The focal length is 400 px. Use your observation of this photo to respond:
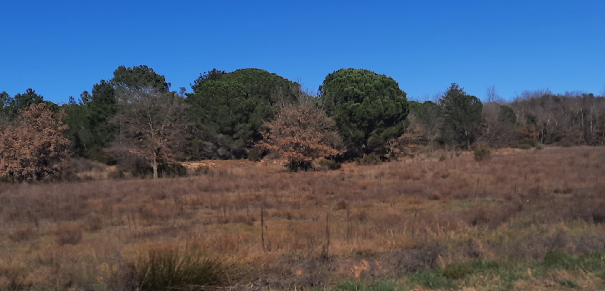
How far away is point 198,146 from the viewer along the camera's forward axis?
43.9 m

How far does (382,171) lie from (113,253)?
1962 centimetres

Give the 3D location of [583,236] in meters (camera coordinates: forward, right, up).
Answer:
(7.47, 5.20, -1.69)

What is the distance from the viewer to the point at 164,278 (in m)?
4.99

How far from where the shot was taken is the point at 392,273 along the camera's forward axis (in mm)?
5824

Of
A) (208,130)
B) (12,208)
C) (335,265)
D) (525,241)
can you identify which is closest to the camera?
(335,265)

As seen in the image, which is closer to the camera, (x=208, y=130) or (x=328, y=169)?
(x=328, y=169)

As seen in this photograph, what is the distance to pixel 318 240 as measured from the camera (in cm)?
805

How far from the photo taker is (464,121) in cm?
4950

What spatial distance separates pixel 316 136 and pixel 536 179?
16274mm

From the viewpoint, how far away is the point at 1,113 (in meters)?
43.7

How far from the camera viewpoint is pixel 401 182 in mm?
19469

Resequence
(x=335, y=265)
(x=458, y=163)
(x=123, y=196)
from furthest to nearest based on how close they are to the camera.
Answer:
(x=458, y=163) > (x=123, y=196) > (x=335, y=265)

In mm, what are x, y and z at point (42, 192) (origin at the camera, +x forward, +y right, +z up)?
(19766, -12725, -2281)

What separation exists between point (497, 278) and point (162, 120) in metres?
30.0

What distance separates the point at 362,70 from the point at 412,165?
15.7 metres

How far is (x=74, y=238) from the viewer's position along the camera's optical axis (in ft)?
31.1

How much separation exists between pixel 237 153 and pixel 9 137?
75.3 feet

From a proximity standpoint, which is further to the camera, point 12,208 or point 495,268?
point 12,208

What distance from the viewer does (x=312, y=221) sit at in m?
11.2

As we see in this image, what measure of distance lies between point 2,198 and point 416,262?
19724 millimetres

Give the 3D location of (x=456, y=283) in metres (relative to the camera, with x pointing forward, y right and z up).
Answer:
(5.20, 1.98, -1.77)

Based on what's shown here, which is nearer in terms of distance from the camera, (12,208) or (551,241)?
(551,241)
